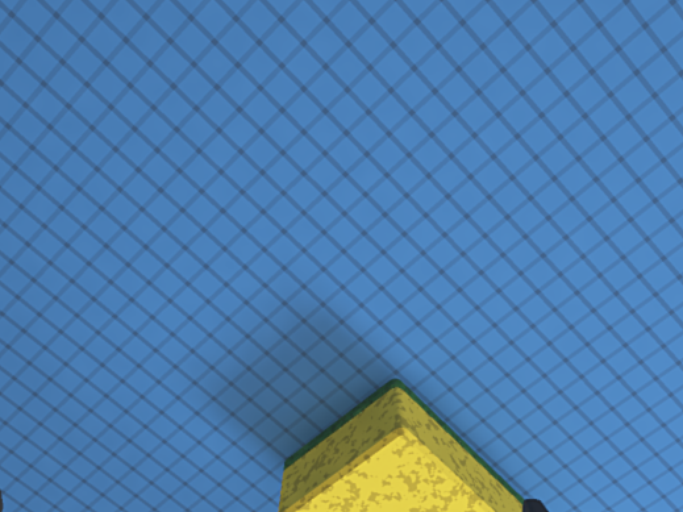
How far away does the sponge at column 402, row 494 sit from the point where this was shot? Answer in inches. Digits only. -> 10.4
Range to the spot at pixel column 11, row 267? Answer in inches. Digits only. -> 10.5
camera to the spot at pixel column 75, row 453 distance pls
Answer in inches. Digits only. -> 11.9
